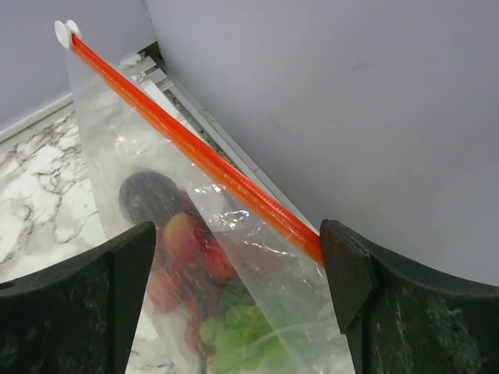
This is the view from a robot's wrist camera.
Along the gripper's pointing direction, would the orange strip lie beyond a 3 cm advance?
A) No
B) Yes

A

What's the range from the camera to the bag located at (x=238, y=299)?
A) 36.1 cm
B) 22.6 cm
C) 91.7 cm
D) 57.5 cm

B

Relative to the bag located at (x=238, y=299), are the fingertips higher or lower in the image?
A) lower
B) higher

B

